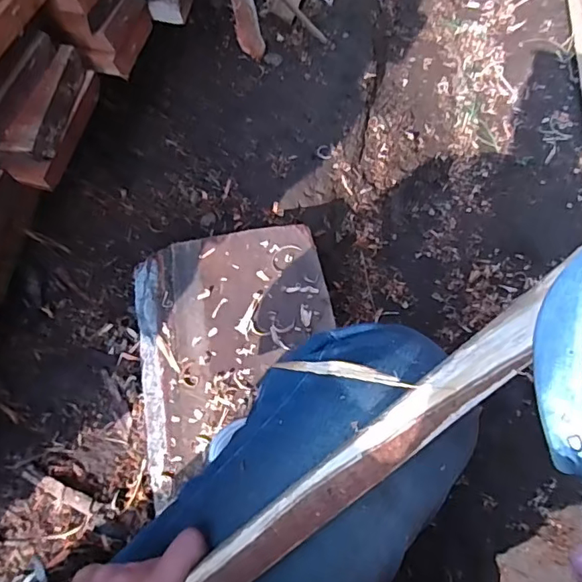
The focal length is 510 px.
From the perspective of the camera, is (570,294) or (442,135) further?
(442,135)

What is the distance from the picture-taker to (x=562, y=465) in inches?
9.92

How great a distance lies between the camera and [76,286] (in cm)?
89.9

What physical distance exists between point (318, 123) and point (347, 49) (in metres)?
0.207

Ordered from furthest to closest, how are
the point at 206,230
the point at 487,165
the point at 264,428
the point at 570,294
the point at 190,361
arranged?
the point at 487,165, the point at 206,230, the point at 190,361, the point at 264,428, the point at 570,294

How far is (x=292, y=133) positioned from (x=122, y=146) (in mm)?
340

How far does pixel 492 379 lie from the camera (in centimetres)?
26.5

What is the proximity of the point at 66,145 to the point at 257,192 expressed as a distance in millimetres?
373

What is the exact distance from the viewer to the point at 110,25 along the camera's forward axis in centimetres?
74.6

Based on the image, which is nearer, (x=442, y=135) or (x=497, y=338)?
(x=497, y=338)

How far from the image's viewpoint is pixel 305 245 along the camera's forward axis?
2.806 ft

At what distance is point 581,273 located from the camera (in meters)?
0.243

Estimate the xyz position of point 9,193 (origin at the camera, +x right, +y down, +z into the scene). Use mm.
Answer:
(-422, -147, 760)

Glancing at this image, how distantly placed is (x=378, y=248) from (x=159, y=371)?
50.1cm

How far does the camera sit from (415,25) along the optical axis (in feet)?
4.057

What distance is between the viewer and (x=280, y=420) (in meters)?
0.351

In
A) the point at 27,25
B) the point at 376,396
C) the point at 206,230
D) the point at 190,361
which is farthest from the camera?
the point at 206,230

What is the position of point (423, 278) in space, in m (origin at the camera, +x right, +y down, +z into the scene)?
(0.274, -0.026, 1.049)

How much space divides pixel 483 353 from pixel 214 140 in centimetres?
87.6

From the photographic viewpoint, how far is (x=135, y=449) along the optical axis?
85.2 cm

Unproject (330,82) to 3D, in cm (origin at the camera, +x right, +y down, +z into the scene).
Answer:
(8.5, -45.1, 107.8)

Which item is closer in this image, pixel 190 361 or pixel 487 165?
pixel 190 361

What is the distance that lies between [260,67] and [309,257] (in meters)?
0.504
